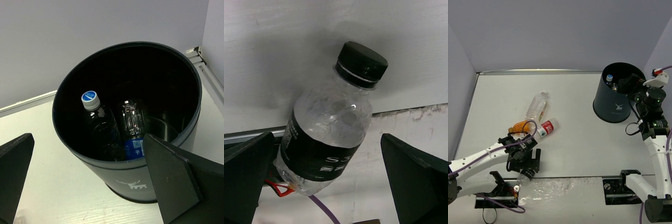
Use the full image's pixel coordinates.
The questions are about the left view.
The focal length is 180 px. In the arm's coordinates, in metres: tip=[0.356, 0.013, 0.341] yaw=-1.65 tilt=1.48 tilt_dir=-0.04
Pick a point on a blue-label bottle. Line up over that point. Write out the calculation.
Blue-label bottle: pixel (133, 133)
Where the gripper would land: (120, 178)
Offset right in the picture ≈ 0.013 m
Offset up in the picture ≈ 0.128 m
Picture right, in the arm's axes = (cos(yaw), sin(yaw)) = (cos(-1.65), sin(-1.65)) = (-0.079, -0.997)
Picture up, in the arm's axes = (-sin(yaw), cos(yaw)) = (0.997, -0.079)
Move = offset right × picture right + offset up × picture up = 0.013 × (-0.079, -0.997) + 0.128 × (0.997, -0.079) = (0.127, -0.023) m
Target = tip + move = (0.356, 0.013) + (0.127, -0.023) = (0.483, -0.010) m
Length of the move = √(0.127² + (-0.023)²) = 0.129 m
Already lined up (within 0.02 m)? 0.129 ≥ 0.02, so no
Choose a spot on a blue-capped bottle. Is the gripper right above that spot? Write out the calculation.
Blue-capped bottle: pixel (100, 128)
Where the gripper would land: (120, 178)
Offset right in the picture ≈ -0.041 m
Offset up in the picture ≈ 0.112 m
Picture right, in the arm's axes = (cos(yaw), sin(yaw)) = (cos(-1.65), sin(-1.65)) = (-0.079, -0.997)
Picture up, in the arm's axes = (-sin(yaw), cos(yaw)) = (0.997, -0.079)
Move = offset right × picture right + offset up × picture up = -0.041 × (-0.079, -0.997) + 0.112 × (0.997, -0.079) = (0.115, 0.032) m
Target = tip + move = (0.356, 0.013) + (0.115, 0.032) = (0.471, 0.045) m
Length of the move = √(0.115² + 0.032²) = 0.119 m
Lined up (within 0.02 m)? 0.119 ≥ 0.02, so no
